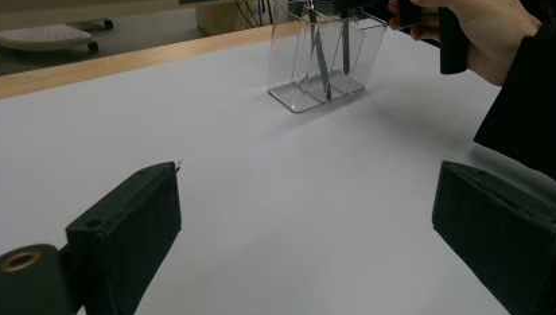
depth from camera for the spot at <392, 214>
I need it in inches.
9.5 in
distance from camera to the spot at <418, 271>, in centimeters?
20.6 cm
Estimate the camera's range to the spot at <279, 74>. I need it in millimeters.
327 mm
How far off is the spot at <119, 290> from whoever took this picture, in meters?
0.062 m
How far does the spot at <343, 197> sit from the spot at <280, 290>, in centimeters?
9.8 cm
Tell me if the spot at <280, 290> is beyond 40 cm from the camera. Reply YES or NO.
NO
